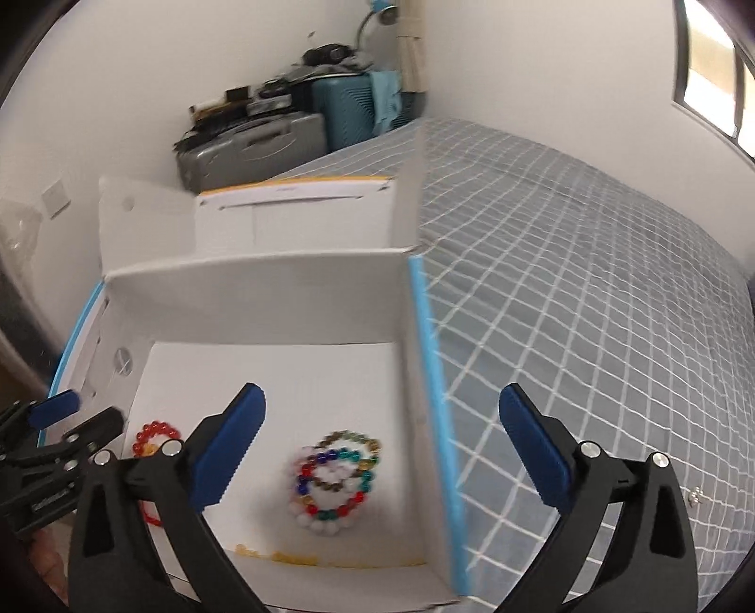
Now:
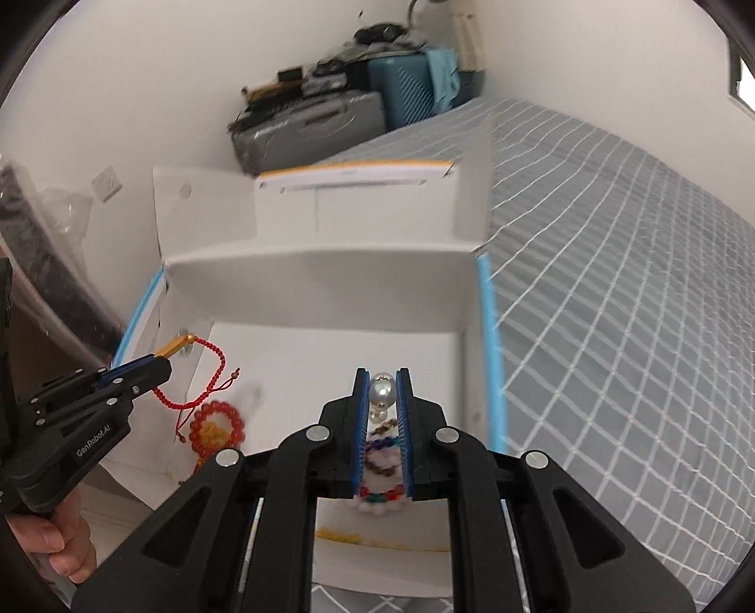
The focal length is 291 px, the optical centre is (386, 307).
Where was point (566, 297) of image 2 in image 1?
[506, 301]
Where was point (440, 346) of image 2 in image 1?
[380, 355]
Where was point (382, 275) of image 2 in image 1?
[317, 282]
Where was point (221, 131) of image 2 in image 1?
[167, 150]
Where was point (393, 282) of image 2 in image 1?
[328, 289]
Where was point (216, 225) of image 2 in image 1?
[157, 241]
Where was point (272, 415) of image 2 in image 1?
hidden
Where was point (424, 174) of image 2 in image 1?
[361, 189]
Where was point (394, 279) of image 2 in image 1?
[328, 286]
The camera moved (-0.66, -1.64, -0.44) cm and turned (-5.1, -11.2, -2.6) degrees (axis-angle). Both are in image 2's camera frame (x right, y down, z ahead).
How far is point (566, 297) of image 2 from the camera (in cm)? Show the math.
Same point in image 1: (506, 301)
Lens distortion: too large to triangulate
Depth ≈ 33.0 cm
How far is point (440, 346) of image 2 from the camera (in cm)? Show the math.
Same point in image 1: (380, 355)
Lens distortion: small
Corrected for the turn = (380, 355) rotated by (5.1, 11.2, 2.6) degrees = (436, 330)
Shift in y = 330 - 346 = -16 px
Pixels from centre = 330 - 307 = 23 px
Depth = (focal length * move down - pixels from centre * move ahead) / shift = (291 * (-1.64) - 23 * (-0.44)) / (-16) = (-477.24 - (-10.12)) / (-16) = -467.12 / (-16) = 29.2 cm
